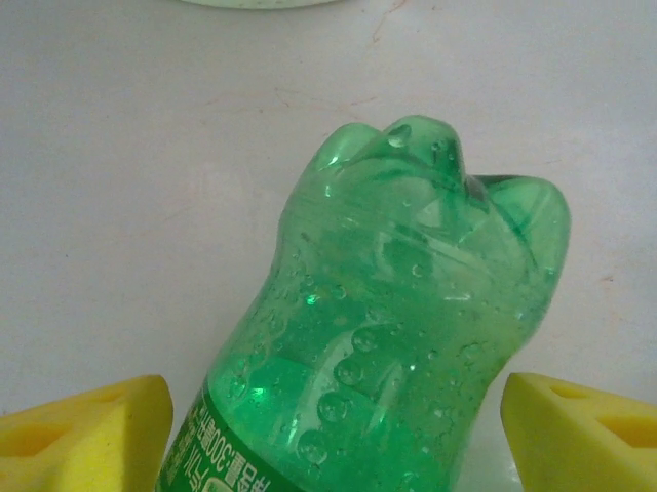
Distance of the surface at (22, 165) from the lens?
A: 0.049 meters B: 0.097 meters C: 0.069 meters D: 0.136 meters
D: 0.136 meters
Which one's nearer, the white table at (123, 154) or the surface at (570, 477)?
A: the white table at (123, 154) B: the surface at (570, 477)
B: the surface at (570, 477)
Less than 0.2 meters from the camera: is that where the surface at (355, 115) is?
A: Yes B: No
A: Yes
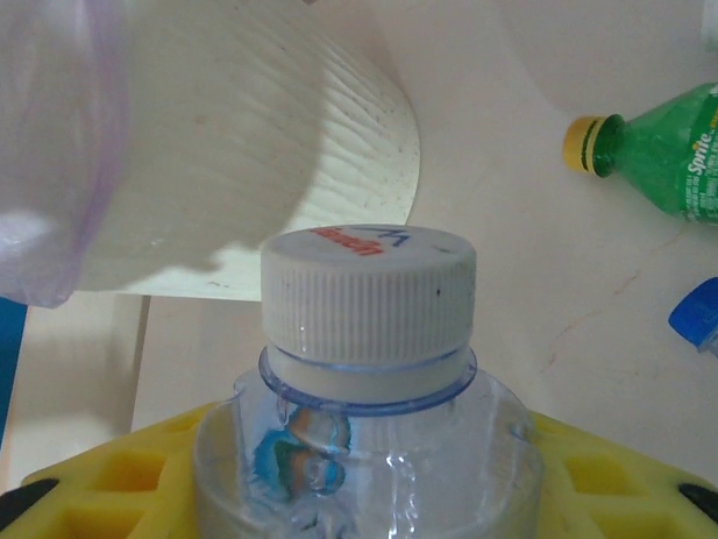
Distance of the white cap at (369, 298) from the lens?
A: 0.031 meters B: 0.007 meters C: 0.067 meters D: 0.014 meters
C: 0.067 meters
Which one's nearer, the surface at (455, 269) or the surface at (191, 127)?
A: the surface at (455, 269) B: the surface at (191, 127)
A: the surface at (455, 269)
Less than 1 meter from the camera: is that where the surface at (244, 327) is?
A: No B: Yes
B: Yes
